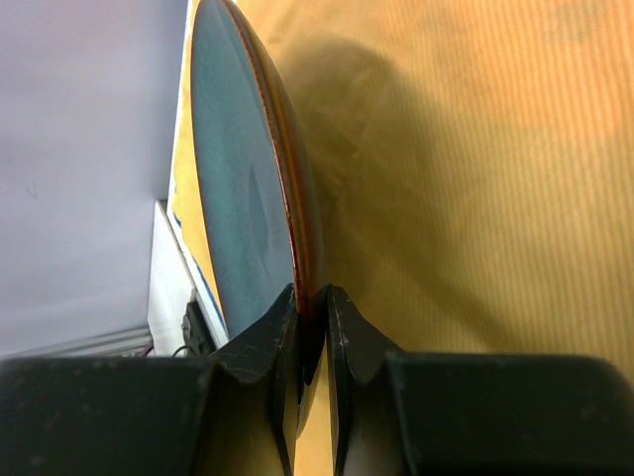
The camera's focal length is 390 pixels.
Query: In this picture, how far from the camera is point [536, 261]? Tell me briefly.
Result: The z-distance from the camera to point [536, 261] is 4.9 inches.
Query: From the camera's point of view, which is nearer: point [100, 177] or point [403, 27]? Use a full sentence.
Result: When point [100, 177] and point [403, 27] are compared by distance to the camera, the closer is point [403, 27].
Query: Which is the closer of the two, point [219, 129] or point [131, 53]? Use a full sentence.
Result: Out of point [219, 129] and point [131, 53], closest to the camera is point [219, 129].
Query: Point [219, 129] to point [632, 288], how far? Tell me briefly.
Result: The estimated distance from point [632, 288] to point [219, 129] is 6.9 inches.
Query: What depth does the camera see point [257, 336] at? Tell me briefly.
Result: Point [257, 336] has a depth from the camera of 3.6 inches.
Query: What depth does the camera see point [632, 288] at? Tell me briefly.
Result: Measured from the camera, point [632, 288] is 4.1 inches away.
